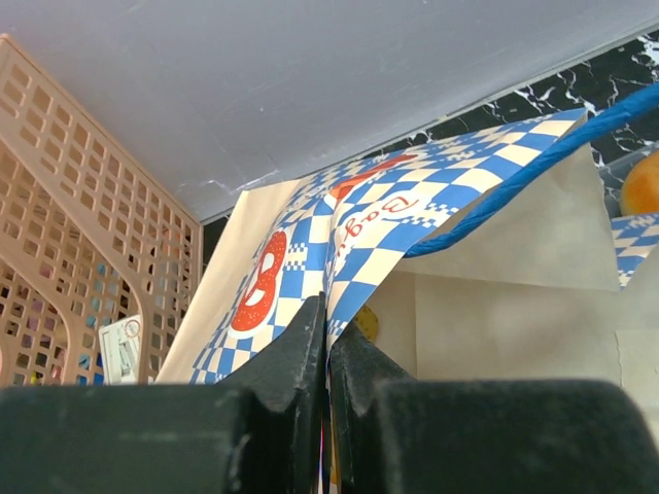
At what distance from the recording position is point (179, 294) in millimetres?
465

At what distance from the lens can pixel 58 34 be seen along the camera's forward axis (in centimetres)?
38.2

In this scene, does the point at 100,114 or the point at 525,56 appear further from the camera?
the point at 525,56

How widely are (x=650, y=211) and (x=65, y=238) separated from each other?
20.61 inches

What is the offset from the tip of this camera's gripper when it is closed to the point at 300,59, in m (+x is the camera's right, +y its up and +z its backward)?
(-0.028, 0.208, -0.297)

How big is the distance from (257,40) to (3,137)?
23.0 cm

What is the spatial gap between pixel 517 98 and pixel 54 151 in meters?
0.458

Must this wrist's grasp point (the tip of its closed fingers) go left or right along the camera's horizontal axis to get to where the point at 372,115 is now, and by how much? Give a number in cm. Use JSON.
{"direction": "right", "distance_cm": 5.0}

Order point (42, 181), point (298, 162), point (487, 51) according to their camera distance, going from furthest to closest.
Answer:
point (298, 162) → point (487, 51) → point (42, 181)

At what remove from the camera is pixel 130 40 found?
400 millimetres

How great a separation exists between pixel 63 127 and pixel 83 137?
0.92 inches

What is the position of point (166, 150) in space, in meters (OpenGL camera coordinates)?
(-0.182, 0.107, -0.498)

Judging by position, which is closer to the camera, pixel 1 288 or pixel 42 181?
pixel 42 181

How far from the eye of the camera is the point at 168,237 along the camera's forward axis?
1.561ft

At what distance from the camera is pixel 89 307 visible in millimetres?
442

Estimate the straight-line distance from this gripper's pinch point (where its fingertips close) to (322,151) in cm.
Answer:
41.2

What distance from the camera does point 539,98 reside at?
48.2cm

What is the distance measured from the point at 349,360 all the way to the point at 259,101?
16.94 inches

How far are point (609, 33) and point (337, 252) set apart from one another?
52.4cm

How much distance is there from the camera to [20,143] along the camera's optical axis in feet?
1.038

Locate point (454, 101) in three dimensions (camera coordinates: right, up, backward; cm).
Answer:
(14.5, 16.8, -51.2)

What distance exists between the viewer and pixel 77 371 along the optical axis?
0.406 meters

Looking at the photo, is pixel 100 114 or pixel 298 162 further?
pixel 298 162

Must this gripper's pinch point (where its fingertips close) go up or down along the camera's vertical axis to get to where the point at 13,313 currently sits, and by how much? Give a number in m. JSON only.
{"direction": "down", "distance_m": 0.048}

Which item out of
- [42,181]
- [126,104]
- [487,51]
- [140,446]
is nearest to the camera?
[140,446]

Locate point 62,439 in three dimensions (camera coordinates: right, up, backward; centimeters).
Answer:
(-1.9, -1.4, -3.1)

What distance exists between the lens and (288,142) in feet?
1.713
